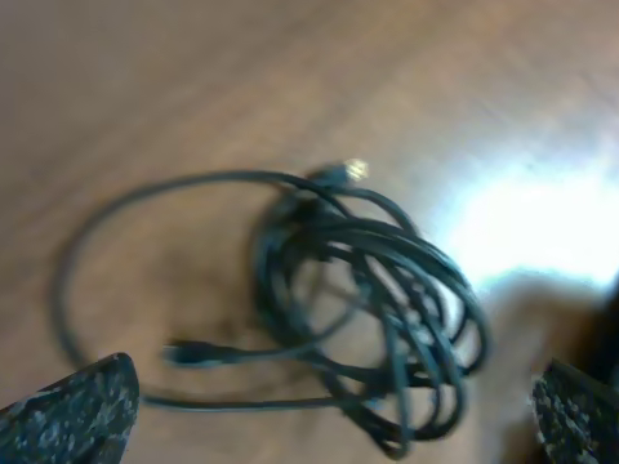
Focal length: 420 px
Q: Does moving the dark plug seen at x=185, y=351 to the image centre require increasing its x-coordinate? Return JSON.
A: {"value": "yes"}
Q: Wedging a spacer between the gold-tipped plug seen at x=352, y=169 and the dark plug seen at x=185, y=351, should it be placed just left or right of the dark plug seen at x=185, y=351 in the image? Return JSON.
A: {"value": "right"}
